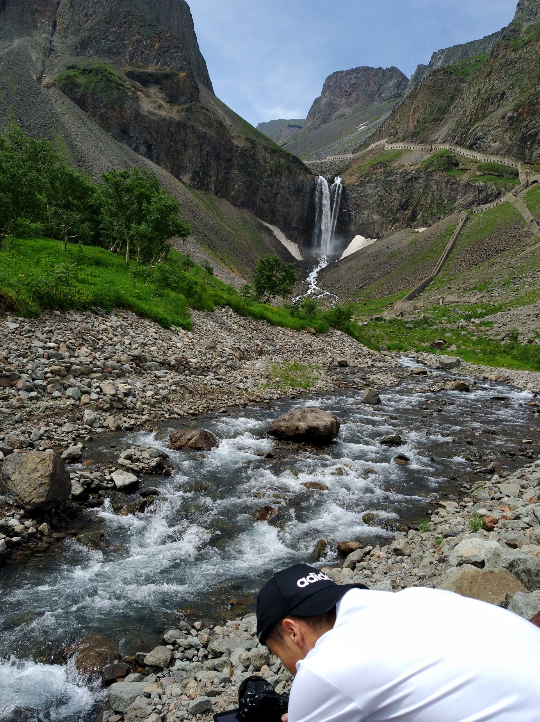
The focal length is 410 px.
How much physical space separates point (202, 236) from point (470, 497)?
73017 millimetres

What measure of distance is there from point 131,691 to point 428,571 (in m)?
4.44

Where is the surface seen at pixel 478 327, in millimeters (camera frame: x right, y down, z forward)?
(21537, -3459, 42386)

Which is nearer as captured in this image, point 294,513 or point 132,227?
point 294,513

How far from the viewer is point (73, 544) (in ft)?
24.4

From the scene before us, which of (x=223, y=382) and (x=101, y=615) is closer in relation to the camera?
(x=101, y=615)

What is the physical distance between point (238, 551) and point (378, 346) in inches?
1308

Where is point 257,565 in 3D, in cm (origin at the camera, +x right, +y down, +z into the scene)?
(-22, 383, 767)

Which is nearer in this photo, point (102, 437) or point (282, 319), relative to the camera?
point (102, 437)

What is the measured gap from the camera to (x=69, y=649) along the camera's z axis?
5.45 metres

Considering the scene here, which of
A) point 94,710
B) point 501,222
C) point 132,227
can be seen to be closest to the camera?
point 94,710

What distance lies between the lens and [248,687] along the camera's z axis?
2760 mm

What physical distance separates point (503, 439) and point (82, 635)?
15629mm

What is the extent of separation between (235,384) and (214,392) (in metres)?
1.86

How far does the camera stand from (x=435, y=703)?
1643 millimetres

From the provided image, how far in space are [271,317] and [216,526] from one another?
2552cm

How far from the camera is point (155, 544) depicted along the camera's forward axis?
7904 millimetres

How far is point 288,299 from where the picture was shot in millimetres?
60762

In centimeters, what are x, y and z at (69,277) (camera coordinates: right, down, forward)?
(-852, -357, 1749)

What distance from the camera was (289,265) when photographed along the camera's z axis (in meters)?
43.5

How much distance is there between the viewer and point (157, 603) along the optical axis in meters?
6.39

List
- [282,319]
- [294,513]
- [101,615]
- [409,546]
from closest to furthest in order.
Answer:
[101,615]
[409,546]
[294,513]
[282,319]

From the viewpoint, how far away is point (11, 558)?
684cm
